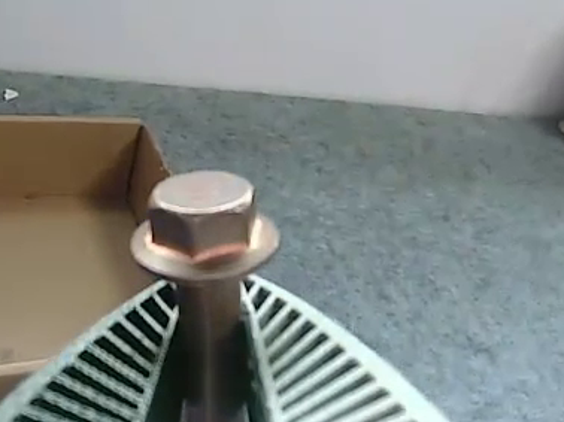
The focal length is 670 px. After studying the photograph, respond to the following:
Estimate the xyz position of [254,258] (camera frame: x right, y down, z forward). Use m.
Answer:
(-0.004, 0.007, 0.097)

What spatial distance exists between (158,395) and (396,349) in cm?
28.5

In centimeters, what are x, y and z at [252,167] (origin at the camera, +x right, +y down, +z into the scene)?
(-2.0, -3.0, 46.1)

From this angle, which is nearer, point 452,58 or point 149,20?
point 149,20

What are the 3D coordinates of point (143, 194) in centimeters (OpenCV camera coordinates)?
(-7.3, -0.9, 35.3)

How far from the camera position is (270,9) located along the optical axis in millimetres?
479

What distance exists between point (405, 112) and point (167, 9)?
0.252 metres

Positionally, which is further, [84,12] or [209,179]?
[84,12]

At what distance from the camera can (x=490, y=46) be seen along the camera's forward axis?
1.883 ft

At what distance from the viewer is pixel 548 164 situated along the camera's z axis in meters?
0.616

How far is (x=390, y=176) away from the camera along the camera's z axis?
51.3 centimetres

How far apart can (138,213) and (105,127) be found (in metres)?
0.052

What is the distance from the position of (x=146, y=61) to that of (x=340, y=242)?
0.618ft

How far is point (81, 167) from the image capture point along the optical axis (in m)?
0.348

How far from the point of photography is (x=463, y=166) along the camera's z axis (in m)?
0.564

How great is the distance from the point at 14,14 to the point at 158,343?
375 millimetres

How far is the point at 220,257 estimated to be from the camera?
9.6cm

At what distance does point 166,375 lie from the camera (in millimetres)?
104

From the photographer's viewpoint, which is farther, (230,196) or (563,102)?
(563,102)

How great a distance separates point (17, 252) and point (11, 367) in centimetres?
11.7

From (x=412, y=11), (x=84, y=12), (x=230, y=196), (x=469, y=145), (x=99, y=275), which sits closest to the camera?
(x=230, y=196)

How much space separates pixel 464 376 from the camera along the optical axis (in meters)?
0.373

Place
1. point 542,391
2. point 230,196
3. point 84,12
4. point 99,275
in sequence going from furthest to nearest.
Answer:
point 84,12 > point 542,391 > point 99,275 > point 230,196
